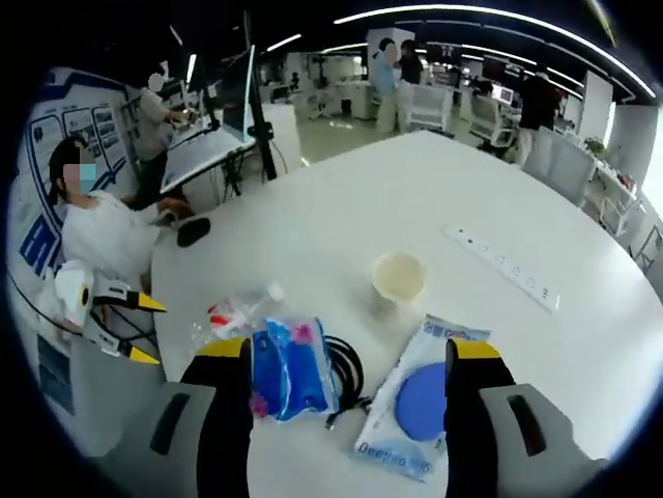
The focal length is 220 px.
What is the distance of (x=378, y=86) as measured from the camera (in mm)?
2804

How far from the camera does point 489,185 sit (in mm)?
549

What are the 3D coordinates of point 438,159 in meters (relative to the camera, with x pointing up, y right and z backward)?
(0.284, 0.325, -0.671)

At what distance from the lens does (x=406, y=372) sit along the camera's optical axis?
22.8 centimetres

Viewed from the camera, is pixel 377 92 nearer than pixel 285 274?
No

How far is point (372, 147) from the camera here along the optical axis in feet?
2.44

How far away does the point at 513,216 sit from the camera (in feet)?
1.45

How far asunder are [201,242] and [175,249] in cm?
8.4

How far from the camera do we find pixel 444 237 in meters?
0.41

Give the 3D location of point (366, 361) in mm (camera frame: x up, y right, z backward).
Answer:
(-156, 28, -253)

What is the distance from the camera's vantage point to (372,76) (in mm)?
2755

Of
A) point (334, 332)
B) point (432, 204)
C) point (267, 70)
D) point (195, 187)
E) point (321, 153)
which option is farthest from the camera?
point (267, 70)

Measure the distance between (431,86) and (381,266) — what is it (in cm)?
286.4

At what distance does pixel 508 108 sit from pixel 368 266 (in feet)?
11.19

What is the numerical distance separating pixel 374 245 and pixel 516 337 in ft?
1.00

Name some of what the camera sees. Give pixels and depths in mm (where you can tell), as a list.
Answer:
- black mouse [193, 230]: 436 mm
- packet [420, 399]: 199 mm
- white power strip [502, 268]: 337 mm
- tissue pack [290, 363]: 219 mm
- black cable coil [347, 368]
- person [98, 228]

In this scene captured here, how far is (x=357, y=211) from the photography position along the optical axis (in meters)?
0.47

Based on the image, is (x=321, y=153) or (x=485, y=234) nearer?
(x=485, y=234)
